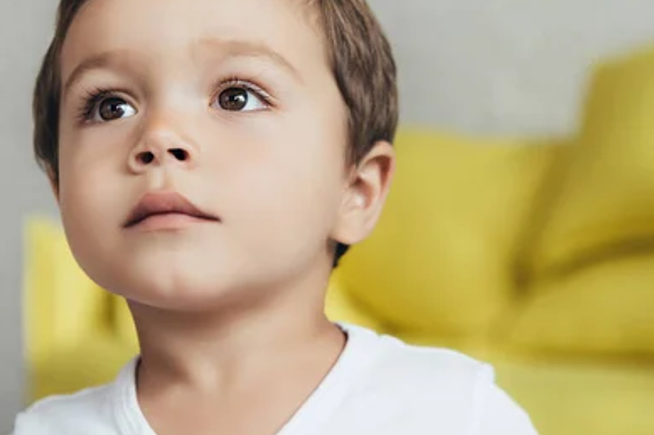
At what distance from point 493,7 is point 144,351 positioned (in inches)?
77.8

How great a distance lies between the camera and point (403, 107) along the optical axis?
257 cm

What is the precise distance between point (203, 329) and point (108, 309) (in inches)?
55.4

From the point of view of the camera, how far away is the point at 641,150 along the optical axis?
5.75 feet

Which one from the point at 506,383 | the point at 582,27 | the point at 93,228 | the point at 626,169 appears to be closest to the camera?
the point at 93,228

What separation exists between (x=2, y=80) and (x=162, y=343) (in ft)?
9.19

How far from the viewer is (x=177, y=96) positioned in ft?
1.81

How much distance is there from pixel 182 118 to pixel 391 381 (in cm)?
19

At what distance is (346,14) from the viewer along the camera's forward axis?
0.64 meters

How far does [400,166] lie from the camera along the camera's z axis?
6.91 feet

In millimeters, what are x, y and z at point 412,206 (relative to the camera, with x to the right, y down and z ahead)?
(161, -21, 2044)

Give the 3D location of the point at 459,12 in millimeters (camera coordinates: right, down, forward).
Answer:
(306, -474, 2496)

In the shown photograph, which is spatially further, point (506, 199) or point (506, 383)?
point (506, 199)

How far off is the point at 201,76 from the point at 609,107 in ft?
4.68

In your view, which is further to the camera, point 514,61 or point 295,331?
point 514,61

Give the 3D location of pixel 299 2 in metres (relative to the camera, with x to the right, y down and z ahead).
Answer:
(-0.02, -0.12, 0.61)

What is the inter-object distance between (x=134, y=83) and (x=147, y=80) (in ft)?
0.03

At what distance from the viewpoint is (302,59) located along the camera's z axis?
60cm

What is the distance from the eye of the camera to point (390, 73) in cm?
69

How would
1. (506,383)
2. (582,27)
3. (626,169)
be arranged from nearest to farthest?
(506,383)
(626,169)
(582,27)

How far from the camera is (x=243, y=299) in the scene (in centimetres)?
58

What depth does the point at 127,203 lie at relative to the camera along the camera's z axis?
550mm

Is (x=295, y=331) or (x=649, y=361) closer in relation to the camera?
(x=295, y=331)
